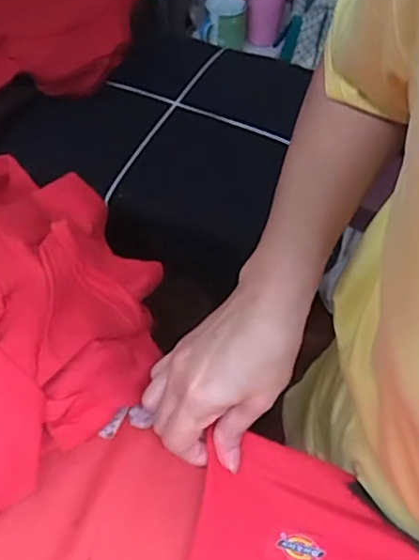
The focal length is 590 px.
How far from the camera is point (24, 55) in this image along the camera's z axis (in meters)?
0.815

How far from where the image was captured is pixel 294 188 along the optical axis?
15.25 inches

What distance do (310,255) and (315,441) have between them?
0.191 meters

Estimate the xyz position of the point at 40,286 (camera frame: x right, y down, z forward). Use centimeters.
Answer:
(-11.8, 0.4, 41.5)

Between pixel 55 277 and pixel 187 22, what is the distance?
0.955 m

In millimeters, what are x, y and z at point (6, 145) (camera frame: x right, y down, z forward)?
(-286, -189, 833)

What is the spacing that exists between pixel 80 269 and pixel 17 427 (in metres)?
0.129

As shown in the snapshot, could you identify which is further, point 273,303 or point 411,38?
point 273,303

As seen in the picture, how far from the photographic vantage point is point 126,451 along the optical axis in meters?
0.389

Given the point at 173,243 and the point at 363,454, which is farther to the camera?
the point at 173,243

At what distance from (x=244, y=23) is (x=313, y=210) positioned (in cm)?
86.1

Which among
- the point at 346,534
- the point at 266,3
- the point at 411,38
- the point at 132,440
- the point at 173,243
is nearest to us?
the point at 411,38

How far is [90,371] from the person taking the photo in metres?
0.407

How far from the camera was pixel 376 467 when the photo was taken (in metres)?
0.359

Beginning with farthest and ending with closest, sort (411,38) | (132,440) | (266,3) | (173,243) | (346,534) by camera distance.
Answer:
(266,3), (173,243), (132,440), (346,534), (411,38)

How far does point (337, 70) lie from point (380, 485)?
0.841 feet

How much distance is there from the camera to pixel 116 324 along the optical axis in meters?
0.446

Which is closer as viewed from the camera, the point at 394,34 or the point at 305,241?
the point at 394,34

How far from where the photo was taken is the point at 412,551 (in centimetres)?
35.1

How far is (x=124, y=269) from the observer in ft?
1.621

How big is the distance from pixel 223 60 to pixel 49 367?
29.79 inches

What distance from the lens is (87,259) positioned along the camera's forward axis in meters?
0.454

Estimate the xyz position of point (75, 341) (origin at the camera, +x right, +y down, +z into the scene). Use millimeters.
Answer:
(-92, 42, 406)
